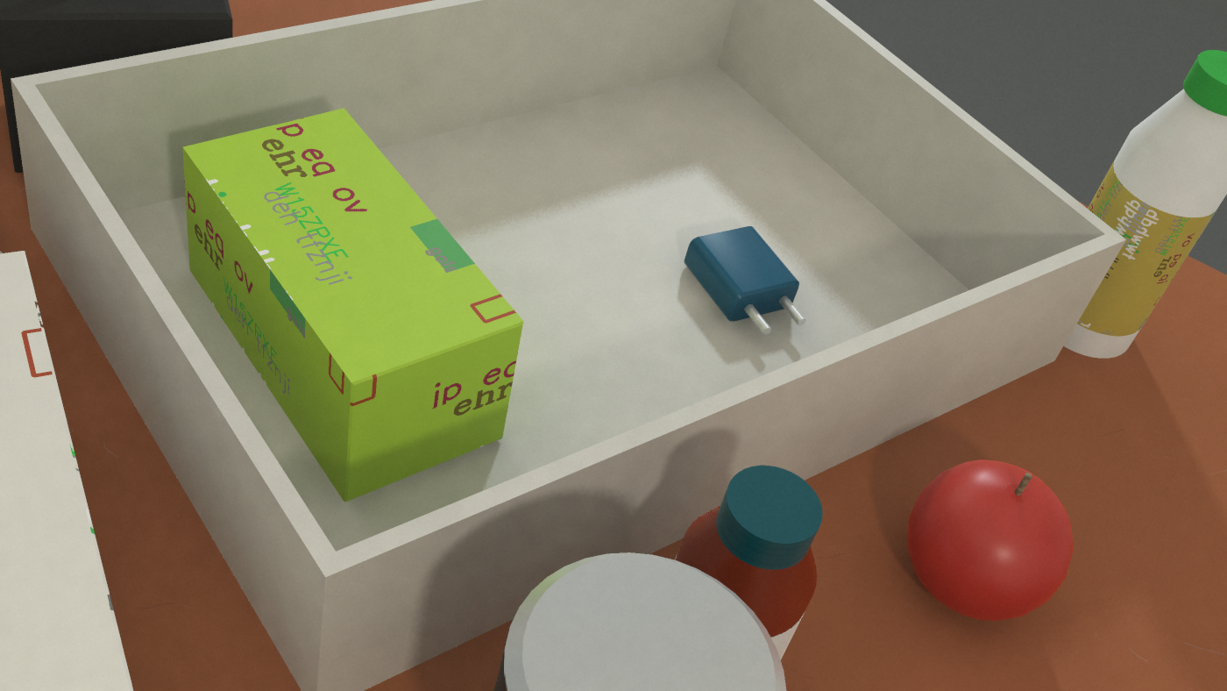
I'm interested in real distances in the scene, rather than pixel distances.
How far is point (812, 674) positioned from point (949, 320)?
0.486 ft

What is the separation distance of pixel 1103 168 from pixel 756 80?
1862mm

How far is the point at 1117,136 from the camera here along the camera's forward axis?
2.502 meters

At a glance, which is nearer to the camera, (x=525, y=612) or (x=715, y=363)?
(x=525, y=612)

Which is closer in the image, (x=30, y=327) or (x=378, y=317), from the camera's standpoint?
(x=30, y=327)

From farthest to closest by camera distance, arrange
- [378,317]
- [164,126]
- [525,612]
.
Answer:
[164,126]
[378,317]
[525,612]

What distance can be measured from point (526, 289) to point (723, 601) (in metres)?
0.260

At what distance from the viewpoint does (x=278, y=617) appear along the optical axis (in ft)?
1.441

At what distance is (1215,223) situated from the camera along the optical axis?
2.355m

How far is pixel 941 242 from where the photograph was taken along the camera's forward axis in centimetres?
66.3

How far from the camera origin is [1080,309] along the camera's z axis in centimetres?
61.0

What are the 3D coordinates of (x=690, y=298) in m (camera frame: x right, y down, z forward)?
(0.035, -0.021, 0.614)

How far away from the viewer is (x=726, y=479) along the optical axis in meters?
0.506

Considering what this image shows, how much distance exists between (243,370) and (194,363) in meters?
0.099

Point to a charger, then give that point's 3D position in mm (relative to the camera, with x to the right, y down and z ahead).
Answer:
(743, 275), at (58, -31, 605)

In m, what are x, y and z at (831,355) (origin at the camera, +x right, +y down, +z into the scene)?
(0.080, 0.004, 0.495)

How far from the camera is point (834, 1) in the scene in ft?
8.735

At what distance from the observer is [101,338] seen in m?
0.525

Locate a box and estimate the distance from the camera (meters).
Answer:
[349,299], 0.479 meters
